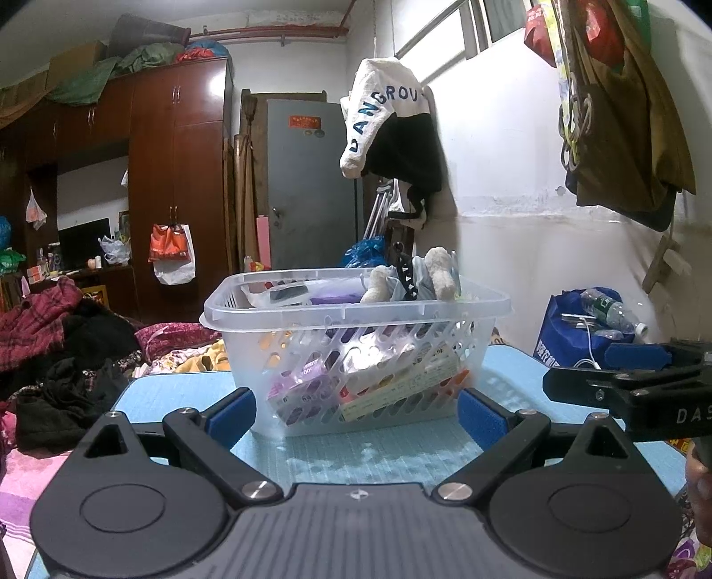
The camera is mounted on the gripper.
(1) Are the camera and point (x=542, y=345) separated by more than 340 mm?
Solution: yep
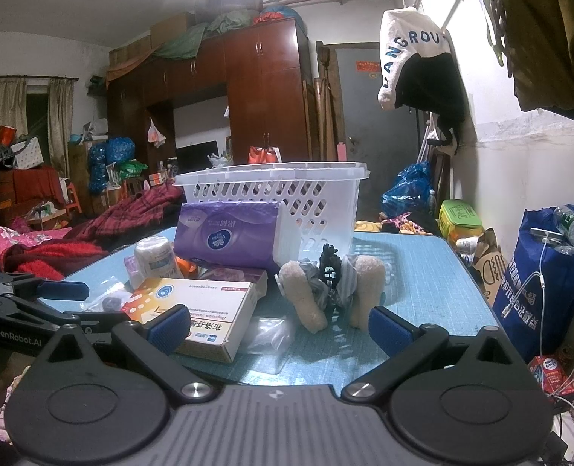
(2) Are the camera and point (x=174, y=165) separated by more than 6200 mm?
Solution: nope
